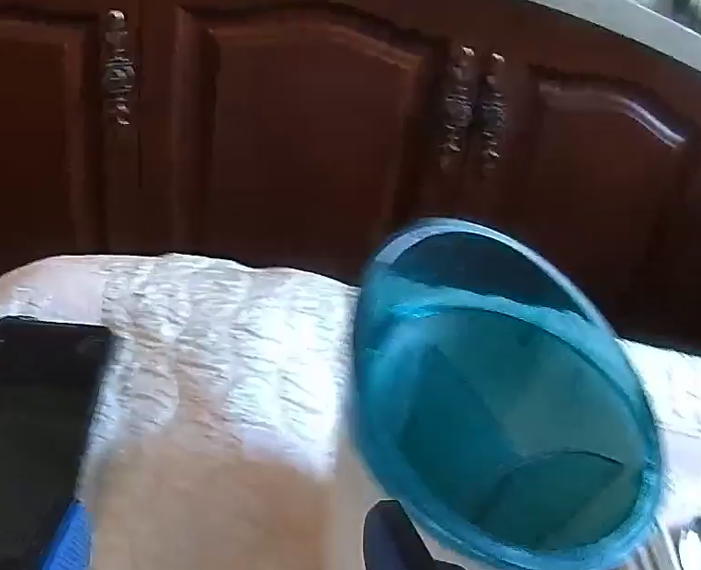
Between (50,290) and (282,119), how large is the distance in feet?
1.39

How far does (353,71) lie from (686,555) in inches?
22.36

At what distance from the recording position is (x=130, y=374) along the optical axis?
0.27 m

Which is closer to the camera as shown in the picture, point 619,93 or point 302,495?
point 302,495

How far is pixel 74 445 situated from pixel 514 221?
639 millimetres

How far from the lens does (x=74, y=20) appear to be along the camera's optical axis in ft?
1.81

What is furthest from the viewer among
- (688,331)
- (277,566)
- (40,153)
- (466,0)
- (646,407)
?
(688,331)

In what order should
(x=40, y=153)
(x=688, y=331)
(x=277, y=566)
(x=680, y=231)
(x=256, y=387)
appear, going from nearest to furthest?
(x=277, y=566) → (x=256, y=387) → (x=40, y=153) → (x=680, y=231) → (x=688, y=331)

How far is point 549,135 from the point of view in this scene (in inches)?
26.60

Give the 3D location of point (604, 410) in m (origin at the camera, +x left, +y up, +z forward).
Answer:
(-0.099, -0.043, 0.198)

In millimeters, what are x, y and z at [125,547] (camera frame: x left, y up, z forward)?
(93, -111, 207)

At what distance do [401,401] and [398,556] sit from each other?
4.32 inches

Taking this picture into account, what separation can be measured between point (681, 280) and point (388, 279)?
80.7cm

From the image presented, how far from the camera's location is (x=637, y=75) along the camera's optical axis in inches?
24.86

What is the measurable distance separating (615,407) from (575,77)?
566 mm

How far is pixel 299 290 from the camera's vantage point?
312mm

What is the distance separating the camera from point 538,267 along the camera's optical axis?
0.699 ft

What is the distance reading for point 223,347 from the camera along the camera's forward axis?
0.930ft

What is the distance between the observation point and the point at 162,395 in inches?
10.48

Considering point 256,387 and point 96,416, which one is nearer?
point 96,416

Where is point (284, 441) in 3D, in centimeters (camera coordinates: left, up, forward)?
(3.1, -7.6, 26.6)

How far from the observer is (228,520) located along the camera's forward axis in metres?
0.23

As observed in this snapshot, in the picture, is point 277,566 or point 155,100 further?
point 155,100
